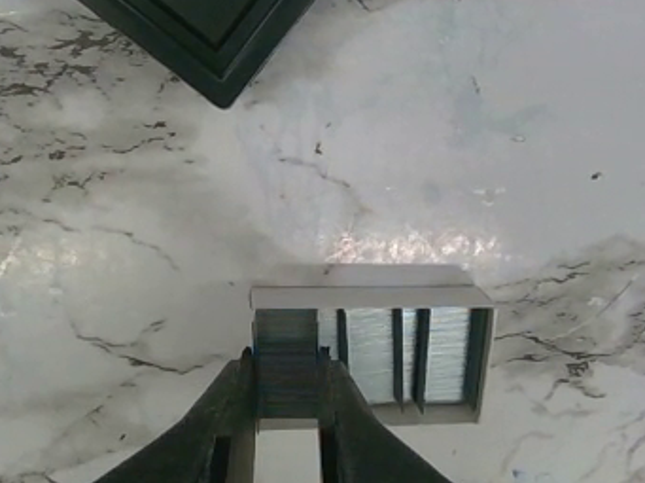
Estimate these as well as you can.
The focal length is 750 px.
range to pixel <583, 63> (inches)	6.4
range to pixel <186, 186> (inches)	6.2
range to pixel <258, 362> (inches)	6.0
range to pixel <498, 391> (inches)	7.3
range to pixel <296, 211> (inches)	6.4
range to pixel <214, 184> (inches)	6.3
